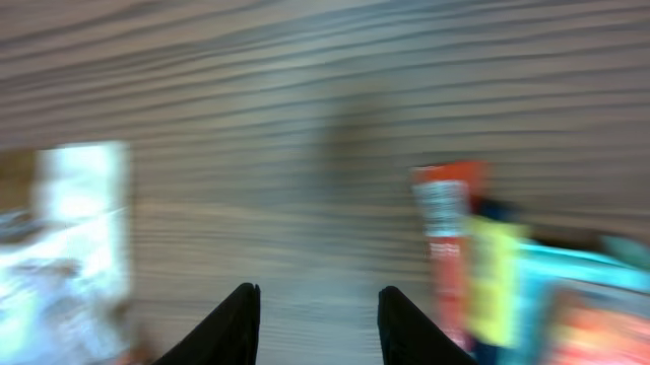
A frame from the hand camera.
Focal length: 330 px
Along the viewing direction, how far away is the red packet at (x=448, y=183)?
About 19.5 cm
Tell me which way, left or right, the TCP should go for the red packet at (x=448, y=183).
Right
